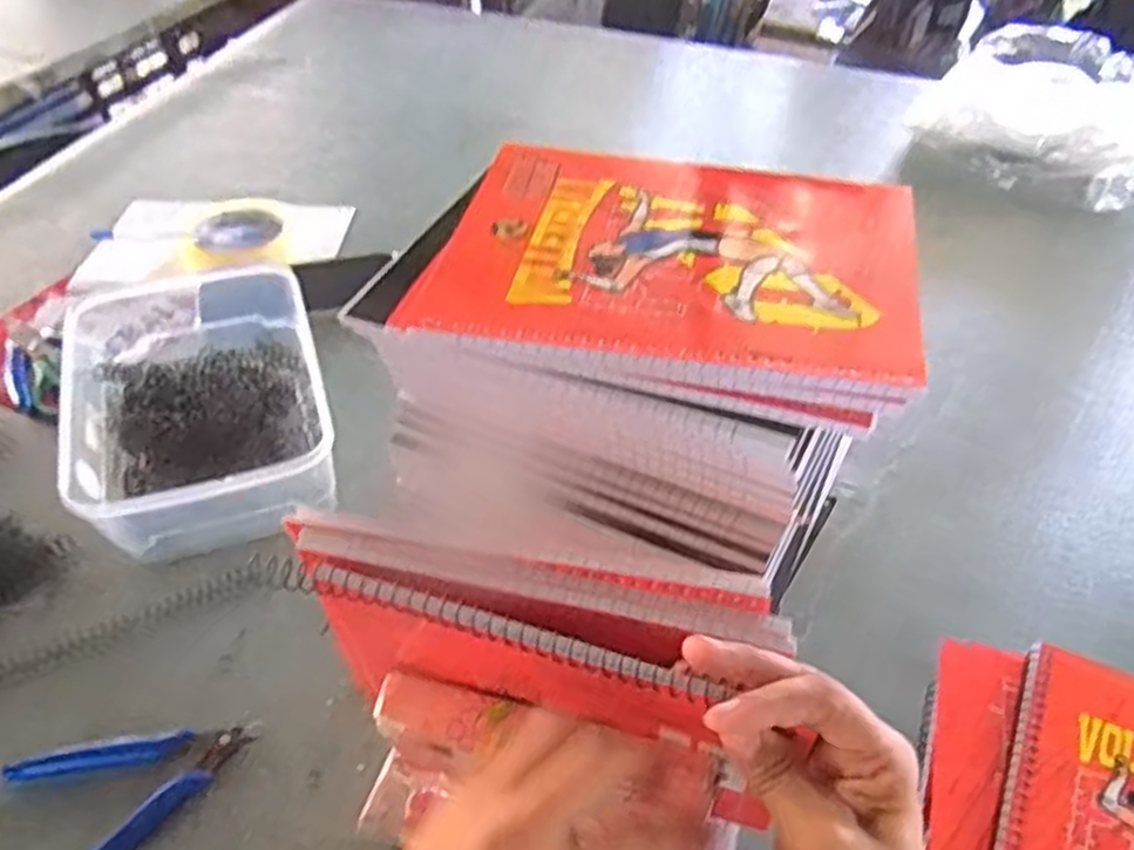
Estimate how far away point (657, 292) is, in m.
0.35
